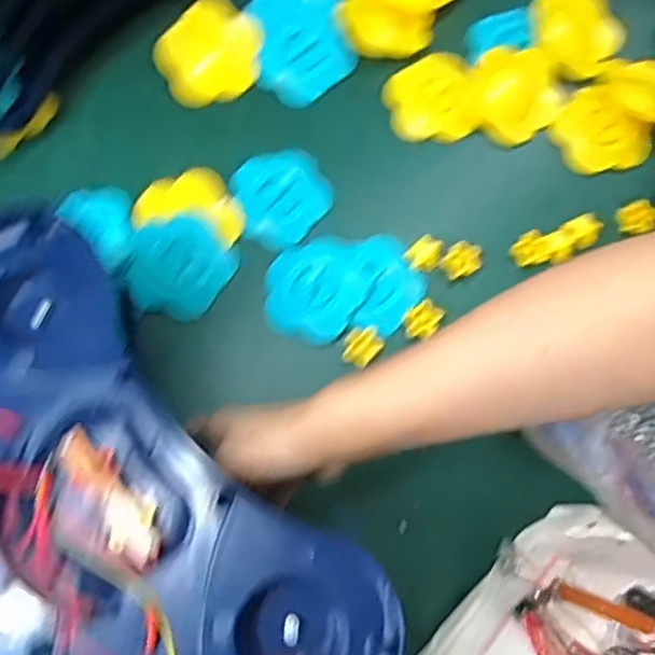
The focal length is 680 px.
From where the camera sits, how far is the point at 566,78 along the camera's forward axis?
590 millimetres

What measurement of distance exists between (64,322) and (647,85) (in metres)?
0.520

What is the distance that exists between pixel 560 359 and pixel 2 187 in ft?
1.627

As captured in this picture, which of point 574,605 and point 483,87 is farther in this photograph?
point 483,87

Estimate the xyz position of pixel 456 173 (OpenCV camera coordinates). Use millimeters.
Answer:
(121, -144, 634)

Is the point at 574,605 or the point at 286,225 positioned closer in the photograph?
the point at 574,605

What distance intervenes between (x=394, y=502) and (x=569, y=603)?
14.5 cm

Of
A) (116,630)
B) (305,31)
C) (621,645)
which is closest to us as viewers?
(116,630)

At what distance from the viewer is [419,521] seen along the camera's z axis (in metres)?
0.500

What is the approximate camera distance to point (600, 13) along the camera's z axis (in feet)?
1.964

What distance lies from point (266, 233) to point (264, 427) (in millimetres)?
209

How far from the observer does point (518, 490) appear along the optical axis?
500 mm

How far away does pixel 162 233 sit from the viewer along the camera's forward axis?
1.762ft

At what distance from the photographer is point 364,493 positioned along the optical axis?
1.653ft

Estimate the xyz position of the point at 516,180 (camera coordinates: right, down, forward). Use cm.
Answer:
(17.6, -13.7, 62.7)

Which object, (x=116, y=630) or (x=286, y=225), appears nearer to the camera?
(x=116, y=630)

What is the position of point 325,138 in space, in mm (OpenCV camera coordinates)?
(-1, -175, 626)

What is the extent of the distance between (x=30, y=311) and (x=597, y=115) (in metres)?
0.487

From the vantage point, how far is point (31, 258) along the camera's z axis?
0.412m

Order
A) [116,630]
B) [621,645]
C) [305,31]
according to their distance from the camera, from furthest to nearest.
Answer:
[305,31], [621,645], [116,630]

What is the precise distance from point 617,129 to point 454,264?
0.601ft

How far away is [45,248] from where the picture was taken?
16.35 inches

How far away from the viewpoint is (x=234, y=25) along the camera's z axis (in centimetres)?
57.6
